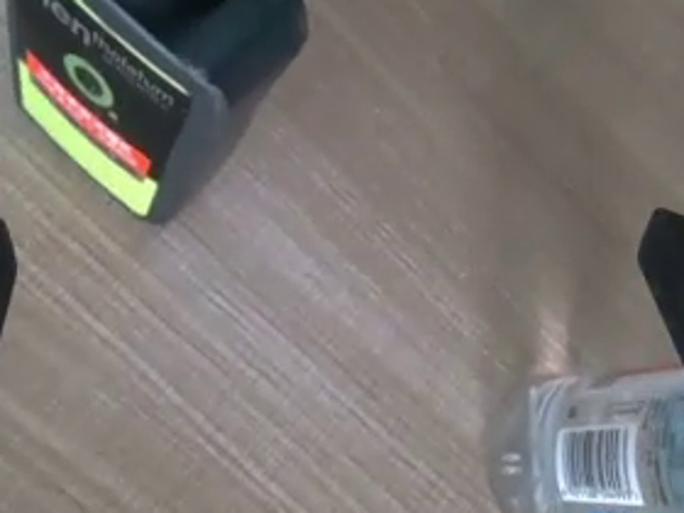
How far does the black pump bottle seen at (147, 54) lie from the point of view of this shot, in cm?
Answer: The depth of the black pump bottle seen at (147, 54) is 17 centimetres.
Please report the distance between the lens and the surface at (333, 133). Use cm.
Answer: In this image, the depth of the surface at (333, 133) is roughly 29 centimetres.
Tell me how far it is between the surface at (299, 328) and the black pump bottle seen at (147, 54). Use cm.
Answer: Taking depth into account, the surface at (299, 328) and the black pump bottle seen at (147, 54) are 12 centimetres apart.
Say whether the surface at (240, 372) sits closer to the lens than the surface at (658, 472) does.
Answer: no
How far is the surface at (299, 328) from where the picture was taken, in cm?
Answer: The distance between the camera and the surface at (299, 328) comes out to 27 centimetres.
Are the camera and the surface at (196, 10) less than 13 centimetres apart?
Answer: no
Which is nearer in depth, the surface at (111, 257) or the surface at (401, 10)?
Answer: Comparing the surface at (111, 257) with the surface at (401, 10), the nearer to the camera is the surface at (111, 257).
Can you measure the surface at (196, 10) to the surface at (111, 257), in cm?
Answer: Measured in 3D, the distance from the surface at (196, 10) to the surface at (111, 257) is 11 centimetres.
